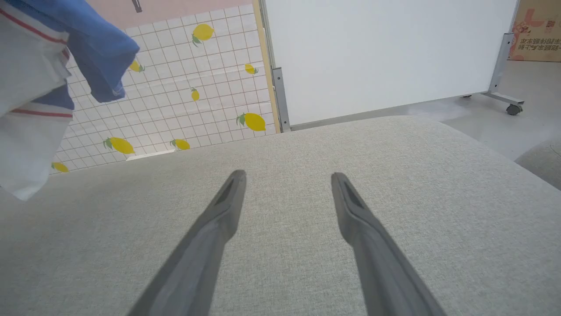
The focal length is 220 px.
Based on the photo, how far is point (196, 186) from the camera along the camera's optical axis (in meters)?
0.306

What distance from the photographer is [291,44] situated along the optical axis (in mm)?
955

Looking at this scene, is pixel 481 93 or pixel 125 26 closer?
pixel 125 26

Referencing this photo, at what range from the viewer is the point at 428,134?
34.7 centimetres

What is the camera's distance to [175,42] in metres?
0.749

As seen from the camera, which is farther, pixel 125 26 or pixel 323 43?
pixel 323 43

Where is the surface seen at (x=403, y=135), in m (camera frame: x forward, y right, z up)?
(0.353, 0.199, 0.034)

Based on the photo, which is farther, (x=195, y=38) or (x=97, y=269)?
(x=195, y=38)

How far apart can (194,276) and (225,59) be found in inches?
33.32

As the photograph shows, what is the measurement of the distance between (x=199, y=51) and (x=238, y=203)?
83.3 centimetres

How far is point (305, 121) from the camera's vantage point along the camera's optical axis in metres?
1.144

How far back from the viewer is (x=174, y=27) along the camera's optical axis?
28.58 inches

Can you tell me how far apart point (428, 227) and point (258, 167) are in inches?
8.54

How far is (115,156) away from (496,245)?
1.204 meters

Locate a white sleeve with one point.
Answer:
[26, 131]

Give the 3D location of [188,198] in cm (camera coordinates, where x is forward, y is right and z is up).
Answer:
(28.3, -12.2, -5.5)

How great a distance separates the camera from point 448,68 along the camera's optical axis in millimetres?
1067

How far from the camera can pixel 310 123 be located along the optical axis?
114.7 cm
